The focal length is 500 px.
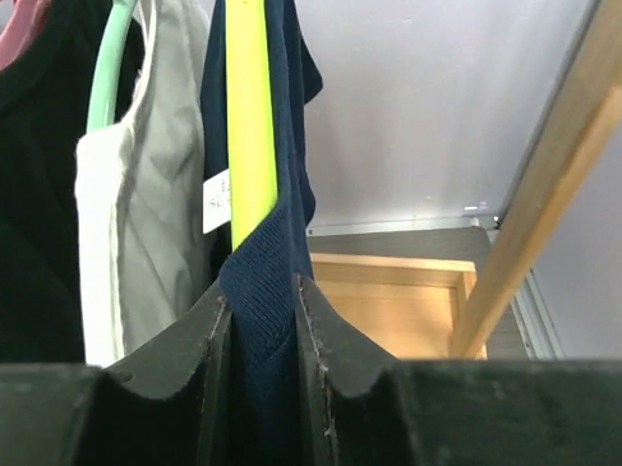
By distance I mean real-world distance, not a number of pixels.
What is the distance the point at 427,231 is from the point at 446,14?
0.34 metres

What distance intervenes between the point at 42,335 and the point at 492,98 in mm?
569

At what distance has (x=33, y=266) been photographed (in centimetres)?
28.8

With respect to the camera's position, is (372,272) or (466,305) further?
(372,272)

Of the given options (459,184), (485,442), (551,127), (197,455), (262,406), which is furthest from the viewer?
(459,184)

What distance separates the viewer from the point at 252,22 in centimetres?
14.0

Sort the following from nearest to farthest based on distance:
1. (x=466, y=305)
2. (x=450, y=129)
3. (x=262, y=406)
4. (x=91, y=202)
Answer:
(x=262, y=406), (x=91, y=202), (x=466, y=305), (x=450, y=129)

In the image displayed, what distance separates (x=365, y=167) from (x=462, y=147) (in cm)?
13.3

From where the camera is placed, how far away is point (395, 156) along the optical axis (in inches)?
27.69

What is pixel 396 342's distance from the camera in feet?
2.18

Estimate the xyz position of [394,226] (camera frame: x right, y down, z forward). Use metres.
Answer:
(0.129, -0.010, 0.802)

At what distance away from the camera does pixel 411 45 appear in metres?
0.57

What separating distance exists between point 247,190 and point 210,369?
2.02 inches

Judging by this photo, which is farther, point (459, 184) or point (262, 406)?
point (459, 184)

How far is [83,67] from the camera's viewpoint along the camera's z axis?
1.191 ft

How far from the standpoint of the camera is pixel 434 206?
2.614ft

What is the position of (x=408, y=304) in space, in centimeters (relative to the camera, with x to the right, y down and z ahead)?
(13.2, 9.8, 69.9)

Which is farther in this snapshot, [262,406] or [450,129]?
[450,129]

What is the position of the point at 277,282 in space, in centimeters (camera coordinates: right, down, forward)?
(-0.7, 1.1, 11.1)

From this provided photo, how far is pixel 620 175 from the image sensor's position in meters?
0.55

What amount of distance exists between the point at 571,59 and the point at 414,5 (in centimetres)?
19.5

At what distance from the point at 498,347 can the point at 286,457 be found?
62.2 centimetres

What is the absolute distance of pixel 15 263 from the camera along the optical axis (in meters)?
0.28
